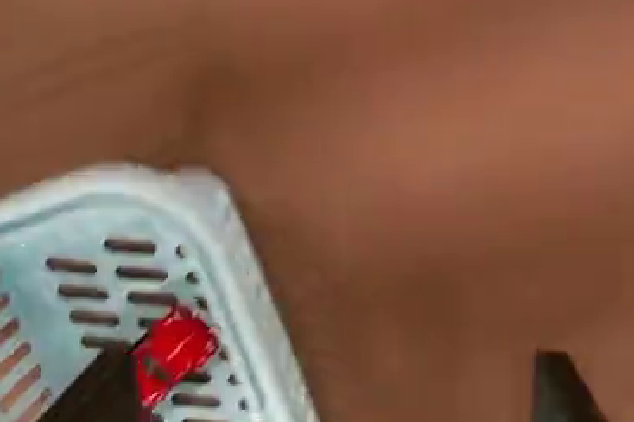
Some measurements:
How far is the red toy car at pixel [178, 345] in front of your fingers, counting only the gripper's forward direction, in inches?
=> 11.9 in
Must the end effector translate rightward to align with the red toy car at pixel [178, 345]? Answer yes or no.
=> no
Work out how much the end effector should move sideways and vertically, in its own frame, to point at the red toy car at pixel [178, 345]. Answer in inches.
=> left: 5.4 in, down: 5.2 in
